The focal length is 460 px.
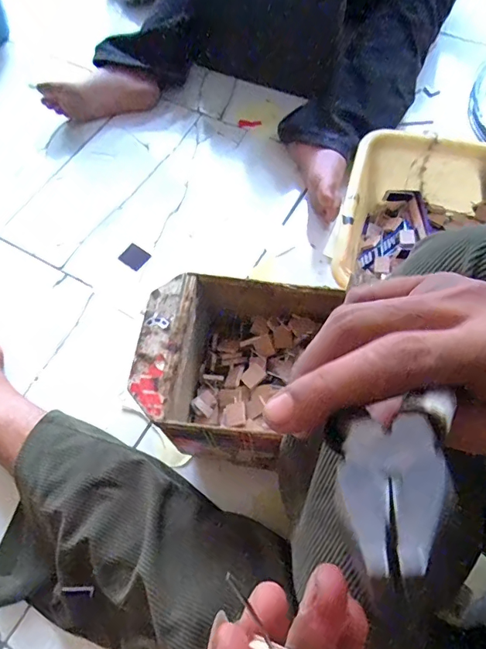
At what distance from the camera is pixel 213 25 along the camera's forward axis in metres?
0.792

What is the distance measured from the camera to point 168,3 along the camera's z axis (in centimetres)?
80.5

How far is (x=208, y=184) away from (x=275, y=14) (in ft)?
0.903

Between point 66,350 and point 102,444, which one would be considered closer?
point 102,444

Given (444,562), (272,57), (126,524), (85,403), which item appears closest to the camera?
(444,562)

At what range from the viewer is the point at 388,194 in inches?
25.97

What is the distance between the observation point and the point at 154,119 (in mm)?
829

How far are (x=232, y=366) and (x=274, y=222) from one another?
0.302 meters

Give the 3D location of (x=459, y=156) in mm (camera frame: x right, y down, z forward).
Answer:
(290, -224, 618)

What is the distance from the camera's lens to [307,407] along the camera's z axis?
0.148m

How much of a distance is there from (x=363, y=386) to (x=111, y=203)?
2.260 ft

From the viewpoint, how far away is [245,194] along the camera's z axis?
751mm

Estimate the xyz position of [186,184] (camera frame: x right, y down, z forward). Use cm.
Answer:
(-9.4, -23.4, 77.3)

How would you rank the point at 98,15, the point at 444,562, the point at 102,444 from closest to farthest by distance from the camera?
the point at 444,562, the point at 102,444, the point at 98,15

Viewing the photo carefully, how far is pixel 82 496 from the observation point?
47.8 cm

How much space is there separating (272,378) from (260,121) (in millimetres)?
519

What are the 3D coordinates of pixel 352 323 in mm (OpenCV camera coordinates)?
(41, 0, 174)

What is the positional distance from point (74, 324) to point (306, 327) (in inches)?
13.74

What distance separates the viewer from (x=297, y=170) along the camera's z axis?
2.483 ft

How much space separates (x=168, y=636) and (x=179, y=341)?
0.827ft

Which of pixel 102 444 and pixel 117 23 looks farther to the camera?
pixel 117 23

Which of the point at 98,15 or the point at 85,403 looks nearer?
the point at 85,403

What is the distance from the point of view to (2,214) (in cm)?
74.1
